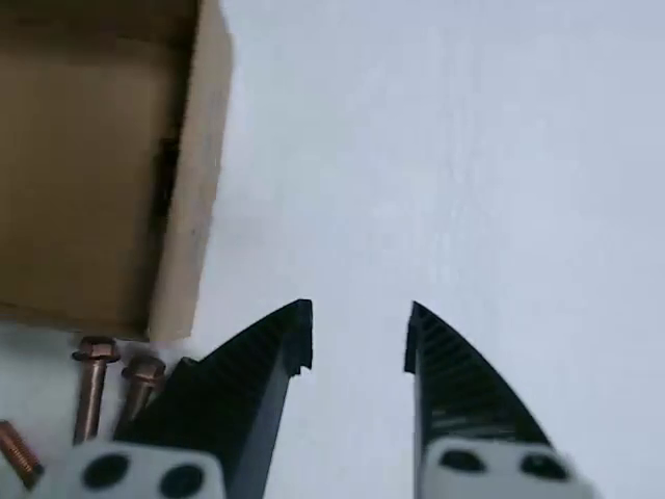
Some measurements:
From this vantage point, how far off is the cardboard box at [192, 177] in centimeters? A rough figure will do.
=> 20
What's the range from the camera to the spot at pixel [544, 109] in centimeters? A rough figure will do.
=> 25
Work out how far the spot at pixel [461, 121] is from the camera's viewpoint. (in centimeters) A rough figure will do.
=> 25
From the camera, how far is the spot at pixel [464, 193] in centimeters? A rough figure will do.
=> 25
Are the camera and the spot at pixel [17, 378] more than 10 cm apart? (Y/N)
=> Y.
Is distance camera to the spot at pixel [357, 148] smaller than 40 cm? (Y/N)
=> Y.
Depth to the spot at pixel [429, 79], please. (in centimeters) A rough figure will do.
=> 25
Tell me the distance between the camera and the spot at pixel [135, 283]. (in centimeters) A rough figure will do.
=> 23
